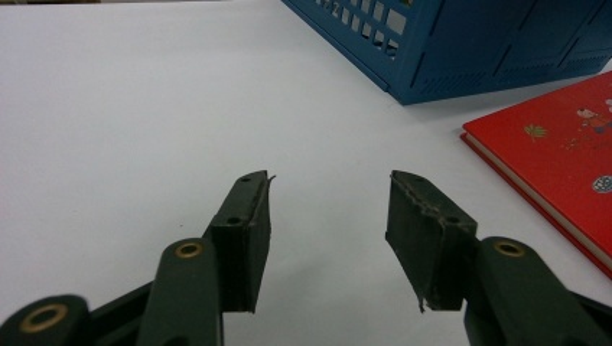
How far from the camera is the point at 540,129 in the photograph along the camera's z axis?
19.1 centimetres

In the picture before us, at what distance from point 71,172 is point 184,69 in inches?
4.59

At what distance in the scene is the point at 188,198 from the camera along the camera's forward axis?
0.495 ft

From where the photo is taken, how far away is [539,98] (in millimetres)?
208

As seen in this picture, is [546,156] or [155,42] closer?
[546,156]

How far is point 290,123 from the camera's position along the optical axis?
20.3cm

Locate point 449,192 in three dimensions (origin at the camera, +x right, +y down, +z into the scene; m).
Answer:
(0.079, 0.011, 0.173)

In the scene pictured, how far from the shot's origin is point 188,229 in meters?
0.138

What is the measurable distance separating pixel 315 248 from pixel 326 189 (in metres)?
0.037

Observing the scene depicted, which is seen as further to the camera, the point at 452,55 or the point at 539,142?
the point at 452,55

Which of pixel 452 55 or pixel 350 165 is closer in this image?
pixel 350 165

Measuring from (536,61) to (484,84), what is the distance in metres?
0.051

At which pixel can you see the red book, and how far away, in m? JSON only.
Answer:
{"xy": [554, 144], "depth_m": 0.182}

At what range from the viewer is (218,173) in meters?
0.164

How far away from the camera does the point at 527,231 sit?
0.159 m

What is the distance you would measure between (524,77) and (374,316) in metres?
0.259

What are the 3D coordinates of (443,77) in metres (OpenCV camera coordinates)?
(0.100, -0.070, 0.227)

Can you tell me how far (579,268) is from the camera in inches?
5.74
